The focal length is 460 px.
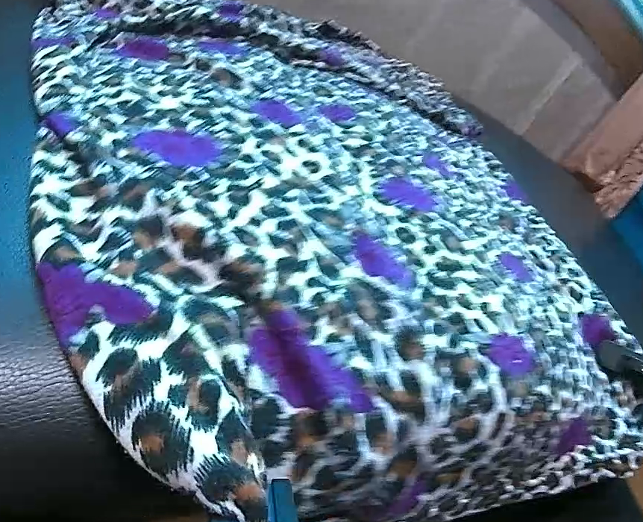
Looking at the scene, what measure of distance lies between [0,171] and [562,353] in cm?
32.2

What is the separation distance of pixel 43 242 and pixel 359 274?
0.128 m

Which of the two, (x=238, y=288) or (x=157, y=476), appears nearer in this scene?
(x=157, y=476)

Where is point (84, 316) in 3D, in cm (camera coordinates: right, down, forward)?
(-6.9, 1.4, 12.2)

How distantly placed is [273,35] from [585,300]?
0.352 metres

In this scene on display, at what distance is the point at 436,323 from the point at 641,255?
107.3 centimetres

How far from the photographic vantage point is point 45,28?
24.7 cm

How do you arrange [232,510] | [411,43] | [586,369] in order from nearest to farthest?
1. [232,510]
2. [586,369]
3. [411,43]

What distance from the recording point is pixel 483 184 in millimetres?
423

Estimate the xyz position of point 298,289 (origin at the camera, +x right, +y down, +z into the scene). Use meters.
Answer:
(-0.009, 0.011, 0.172)

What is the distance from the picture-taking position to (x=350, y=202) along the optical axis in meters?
0.248

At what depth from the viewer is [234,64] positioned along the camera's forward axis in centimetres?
31.7

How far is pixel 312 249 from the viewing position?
0.196 m

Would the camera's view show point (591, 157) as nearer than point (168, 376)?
No

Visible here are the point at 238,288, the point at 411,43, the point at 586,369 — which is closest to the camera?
the point at 238,288

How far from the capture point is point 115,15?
0.294 meters

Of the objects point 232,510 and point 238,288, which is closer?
point 232,510

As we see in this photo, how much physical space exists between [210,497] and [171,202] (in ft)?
0.365

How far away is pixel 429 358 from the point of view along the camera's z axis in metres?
0.186

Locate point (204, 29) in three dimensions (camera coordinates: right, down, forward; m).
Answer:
(-0.086, -0.196, 0.338)

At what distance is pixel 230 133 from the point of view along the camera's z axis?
0.240m

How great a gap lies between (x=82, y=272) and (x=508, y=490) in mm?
246

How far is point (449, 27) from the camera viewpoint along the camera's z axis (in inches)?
31.87
